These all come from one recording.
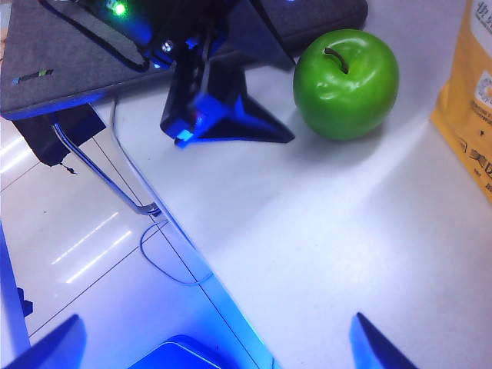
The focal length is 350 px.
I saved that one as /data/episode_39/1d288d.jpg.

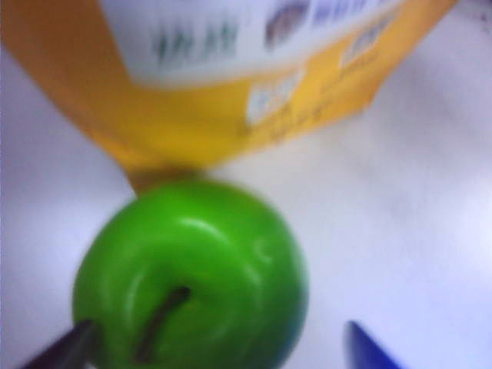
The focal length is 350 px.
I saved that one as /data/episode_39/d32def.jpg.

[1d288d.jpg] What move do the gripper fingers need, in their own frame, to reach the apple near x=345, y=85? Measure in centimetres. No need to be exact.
7 cm right; 1 cm up; 19 cm forward
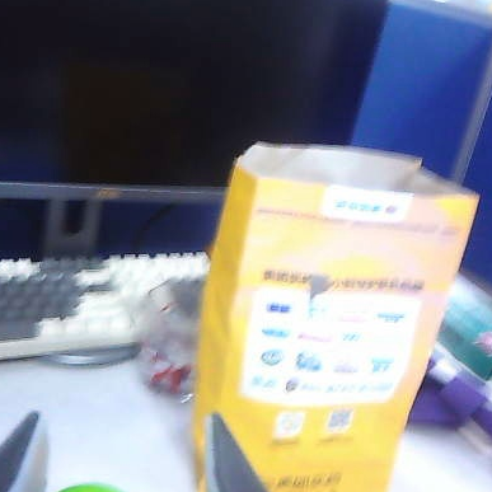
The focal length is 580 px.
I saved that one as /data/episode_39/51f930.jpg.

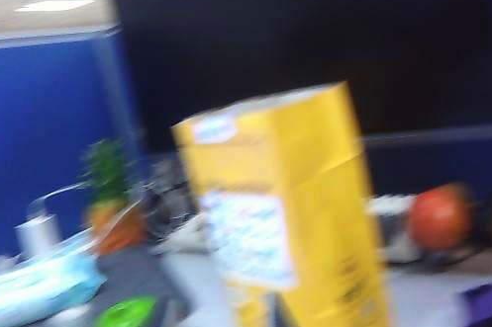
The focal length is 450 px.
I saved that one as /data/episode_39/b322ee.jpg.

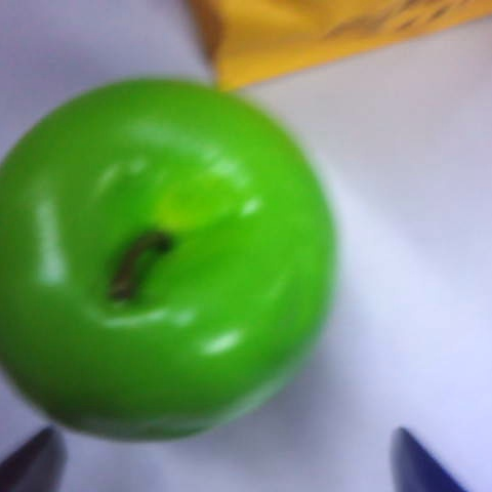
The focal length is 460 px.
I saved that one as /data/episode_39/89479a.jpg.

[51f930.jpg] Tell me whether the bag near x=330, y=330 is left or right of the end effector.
Right
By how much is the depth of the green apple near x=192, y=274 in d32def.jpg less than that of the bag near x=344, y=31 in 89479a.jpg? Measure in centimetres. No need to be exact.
6 cm
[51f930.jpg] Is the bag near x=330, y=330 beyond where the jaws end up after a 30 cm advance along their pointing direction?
No
